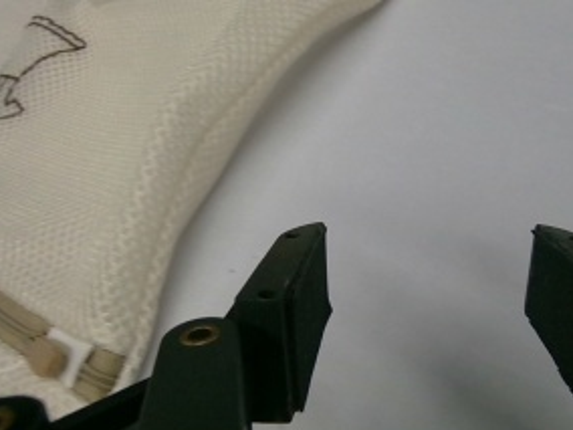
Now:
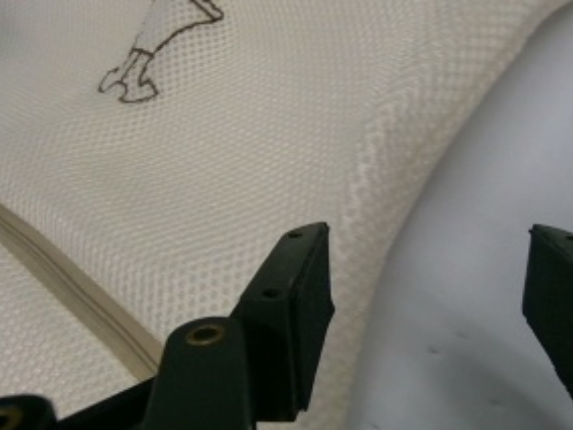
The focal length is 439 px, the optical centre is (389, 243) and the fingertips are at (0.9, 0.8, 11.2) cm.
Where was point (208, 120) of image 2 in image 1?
[67, 127]
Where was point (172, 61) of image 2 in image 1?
[36, 83]
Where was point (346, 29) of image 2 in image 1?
[181, 45]
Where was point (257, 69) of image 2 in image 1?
[112, 84]
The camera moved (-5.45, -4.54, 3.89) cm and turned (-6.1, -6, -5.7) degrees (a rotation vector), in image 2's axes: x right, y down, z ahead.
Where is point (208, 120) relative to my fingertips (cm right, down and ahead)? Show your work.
Match in image 1: (67, 127)
Lens distortion: small
Without the rotation = (67, 127) rotated by (6.1, 6, 5.7) degrees = (137, 56)
Disparity in x = 137 - 208 = -71 px
Pixels from centre = 137 - 389 = -252 px
Depth = (focal length * move right - pixels from centre * move ahead) / disparity = (439 * (-5.45) - (-252) * 3.89) / (-71) = (-2392.55 - (-980.28)) / (-71) = -1412.27 / (-71) = 19.9 cm
Right of the camera = (x - centre x) * depth / focal length = (208 - 389) * 19.9 / 439 = -8.2 cm
Down from the camera = (y - centre y) * depth / focal length = (120 - 243) * 19.9 / 439 = -5.6 cm
From the fingertips = (right, down, depth) - fingertips = (-8.2, -5.6, 19.9) - (0.9, 0.8, 11.2) = (-9.1, -6.4, 8.7) cm
Would the fingertips close on that exact spot? no
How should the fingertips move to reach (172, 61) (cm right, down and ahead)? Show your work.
Match in image 1: (36, 83)
Lens distortion: small
Without the rotation = (36, 83) rotated by (6.1, 6, 5.7) degrees = (110, 10)
Disparity in x = 110 - 172 = -62 px
Pixels from centre = 110 - 389 = -279 px
Depth = (focal length * move right - pixels from centre * move ahead) / disparity = (439 * (-5.45) - (-279) * 3.89) / (-62) = (-2392.55 - (-1085.31)) / (-62) = -1307.24 / (-62) = 21.1 cm
Right of the camera ≈ -10.6 cm
Down from the camera ≈ -8.8 cm
From the fingertips = (right, down, depth) - fingertips = (-10.6, -8.8, 21.1) - (0.9, 0.8, 11.2) = (-11.5, -9.6, 9.9) cm
Would the fingertips close on that exact spot? no
